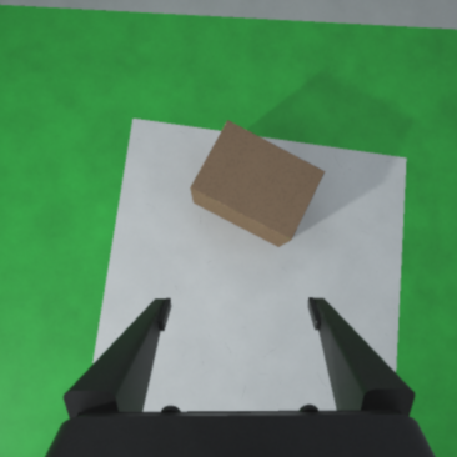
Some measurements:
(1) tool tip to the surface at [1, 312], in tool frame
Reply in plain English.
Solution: About 10.8 inches to the left, 6.2 inches down and 8.0 inches forward.
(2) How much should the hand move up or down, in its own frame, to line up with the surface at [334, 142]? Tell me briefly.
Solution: Should be 0.4 inches up.
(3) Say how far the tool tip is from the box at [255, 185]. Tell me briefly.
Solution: Around 9.2 inches, I'd say.
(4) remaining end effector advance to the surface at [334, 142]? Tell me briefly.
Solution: 13.7 inches in the pointing direction.
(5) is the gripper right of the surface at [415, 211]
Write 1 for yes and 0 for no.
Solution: 0
